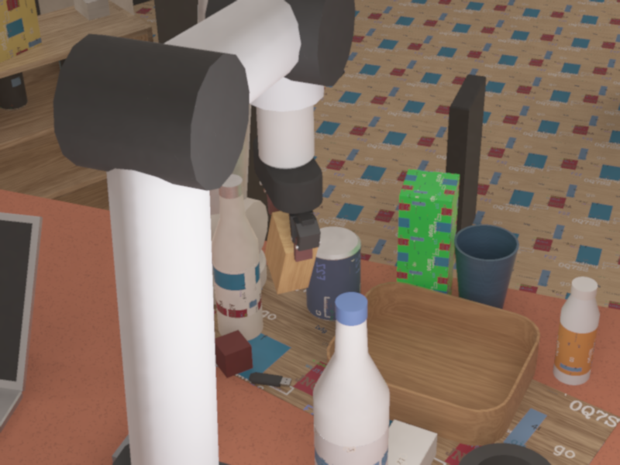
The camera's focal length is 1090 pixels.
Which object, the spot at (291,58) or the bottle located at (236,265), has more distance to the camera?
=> bottle located at (236,265)
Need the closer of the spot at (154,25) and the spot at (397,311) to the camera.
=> spot at (397,311)
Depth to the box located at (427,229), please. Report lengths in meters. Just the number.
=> 1.39
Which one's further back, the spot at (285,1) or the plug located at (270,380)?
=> plug located at (270,380)
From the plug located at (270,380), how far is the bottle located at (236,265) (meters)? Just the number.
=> 0.15
